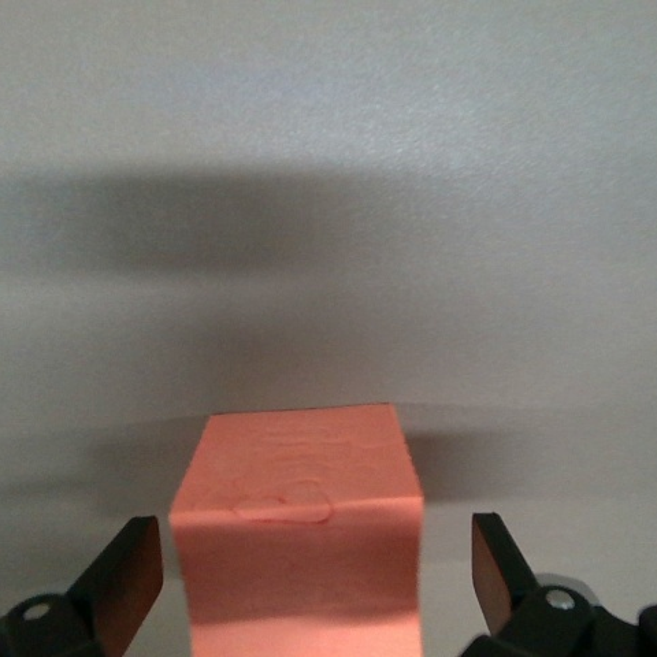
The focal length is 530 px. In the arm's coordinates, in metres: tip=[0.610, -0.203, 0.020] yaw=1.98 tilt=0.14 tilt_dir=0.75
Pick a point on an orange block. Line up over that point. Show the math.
Orange block: pixel (296, 516)
Spot straight below the gripper: (317, 523)
Error right in the picture: about -0.003 m
Error up in the picture: about 0.025 m
Picture right, in the arm's axes = (cos(yaw), sin(yaw)) = (cos(1.98), sin(1.98)) = (-0.398, 0.917)
Picture up, in the arm's axes = (-sin(yaw), cos(yaw)) = (-0.917, -0.398)
Move = error right * picture right + error up * picture up = -0.003 * (-0.398, 0.917) + 0.025 * (-0.917, -0.398) = (-0.022, -0.013) m
New position = tip + move = (0.610, -0.203) + (-0.022, -0.013) = (0.588, -0.216) m
Distance to move = sqrt((-0.022)^2 + (-0.013)^2) = 0.026 m
Already lined up (within 0.02 m)? 0.026 >= 0.02, so no
